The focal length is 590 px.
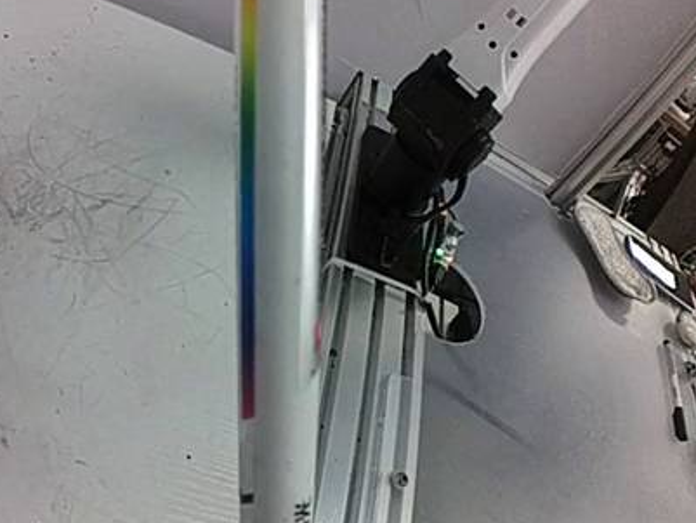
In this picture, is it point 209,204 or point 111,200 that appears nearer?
point 111,200

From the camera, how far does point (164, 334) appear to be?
1.237 feet

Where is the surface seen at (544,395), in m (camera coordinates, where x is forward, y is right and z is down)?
(0.513, 0.181, 0.120)

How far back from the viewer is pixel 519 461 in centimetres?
45.1

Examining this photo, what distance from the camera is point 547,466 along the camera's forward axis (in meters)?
0.46

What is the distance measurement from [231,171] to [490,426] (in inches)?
12.14

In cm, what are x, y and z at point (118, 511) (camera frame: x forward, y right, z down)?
(29.2, -12.5, 14.1)

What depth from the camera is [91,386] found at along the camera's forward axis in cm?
33.0

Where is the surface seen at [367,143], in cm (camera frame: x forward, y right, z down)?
(60.7, 2.1, -12.2)

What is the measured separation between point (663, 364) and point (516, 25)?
0.47 m

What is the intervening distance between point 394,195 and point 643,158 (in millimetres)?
2220

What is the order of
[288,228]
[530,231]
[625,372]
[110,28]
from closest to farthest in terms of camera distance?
[288,228] < [110,28] < [625,372] < [530,231]

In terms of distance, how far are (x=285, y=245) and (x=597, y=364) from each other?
597 mm

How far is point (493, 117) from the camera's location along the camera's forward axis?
45.1 cm

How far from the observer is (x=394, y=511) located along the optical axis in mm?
366

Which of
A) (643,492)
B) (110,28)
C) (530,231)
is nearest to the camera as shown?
(643,492)

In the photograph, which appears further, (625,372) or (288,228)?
(625,372)

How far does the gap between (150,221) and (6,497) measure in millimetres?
233

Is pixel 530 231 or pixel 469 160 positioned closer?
pixel 469 160

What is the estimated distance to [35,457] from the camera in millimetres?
285

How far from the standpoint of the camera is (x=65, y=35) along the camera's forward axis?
20.30 inches

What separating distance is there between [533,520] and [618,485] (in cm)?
12.8

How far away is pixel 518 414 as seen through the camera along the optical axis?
48.2 centimetres
